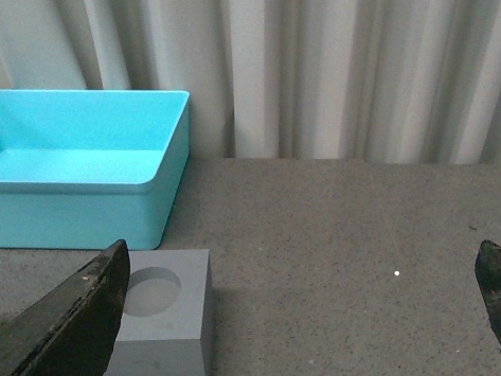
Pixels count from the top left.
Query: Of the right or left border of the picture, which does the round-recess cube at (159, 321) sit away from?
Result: right
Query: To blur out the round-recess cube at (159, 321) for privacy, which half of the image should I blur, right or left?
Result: left
